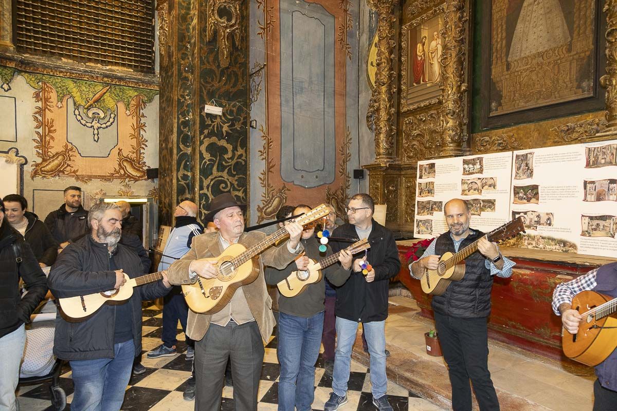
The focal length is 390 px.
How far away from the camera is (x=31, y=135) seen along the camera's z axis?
6.49 meters

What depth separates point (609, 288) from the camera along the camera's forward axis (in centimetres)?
213

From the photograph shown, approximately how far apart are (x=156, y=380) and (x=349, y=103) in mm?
6246

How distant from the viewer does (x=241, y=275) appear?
2514mm

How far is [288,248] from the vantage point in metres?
2.54

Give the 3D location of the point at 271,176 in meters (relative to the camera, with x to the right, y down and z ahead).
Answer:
(-0.71, -0.54, 7.38)

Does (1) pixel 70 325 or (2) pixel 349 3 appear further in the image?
(2) pixel 349 3

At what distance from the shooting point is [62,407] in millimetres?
3525

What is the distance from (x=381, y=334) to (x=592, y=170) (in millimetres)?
2950

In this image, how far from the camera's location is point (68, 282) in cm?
246

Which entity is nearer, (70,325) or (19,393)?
(70,325)

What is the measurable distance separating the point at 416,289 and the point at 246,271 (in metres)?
3.87

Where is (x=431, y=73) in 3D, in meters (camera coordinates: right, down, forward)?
(2.15, -2.31, 6.81)

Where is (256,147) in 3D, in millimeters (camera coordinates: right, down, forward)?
(-958, -1082, 7227)

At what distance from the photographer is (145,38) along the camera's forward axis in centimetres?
755

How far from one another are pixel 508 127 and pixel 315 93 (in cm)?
366

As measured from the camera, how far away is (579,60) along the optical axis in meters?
4.81

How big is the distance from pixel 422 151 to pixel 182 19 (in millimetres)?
4651

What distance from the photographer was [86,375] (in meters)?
2.50

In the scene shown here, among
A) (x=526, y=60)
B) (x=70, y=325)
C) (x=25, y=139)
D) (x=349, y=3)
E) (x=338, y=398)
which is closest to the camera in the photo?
(x=70, y=325)

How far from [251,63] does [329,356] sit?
5263mm

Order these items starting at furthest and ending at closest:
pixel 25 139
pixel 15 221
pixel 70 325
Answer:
1. pixel 25 139
2. pixel 15 221
3. pixel 70 325

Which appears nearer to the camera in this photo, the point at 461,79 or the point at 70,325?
the point at 70,325
